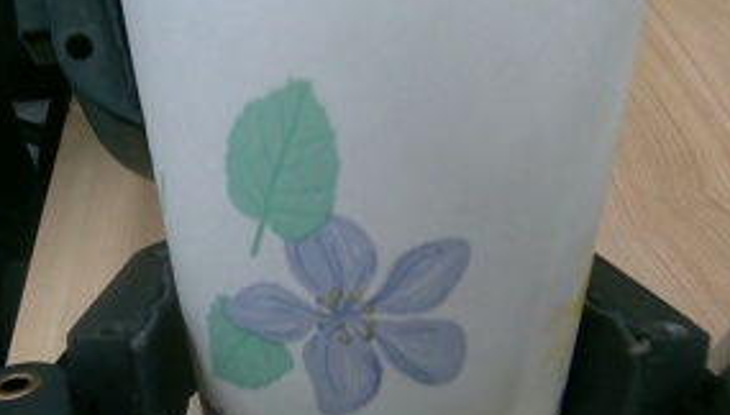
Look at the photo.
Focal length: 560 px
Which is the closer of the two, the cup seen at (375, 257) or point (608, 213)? cup seen at (375, 257)
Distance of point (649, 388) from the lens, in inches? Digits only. 2.7
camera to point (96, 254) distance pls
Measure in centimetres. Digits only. 26.2
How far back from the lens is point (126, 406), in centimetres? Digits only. 6.6
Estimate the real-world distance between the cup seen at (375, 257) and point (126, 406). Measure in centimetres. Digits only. 3.7
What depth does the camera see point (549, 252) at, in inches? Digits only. 2.5
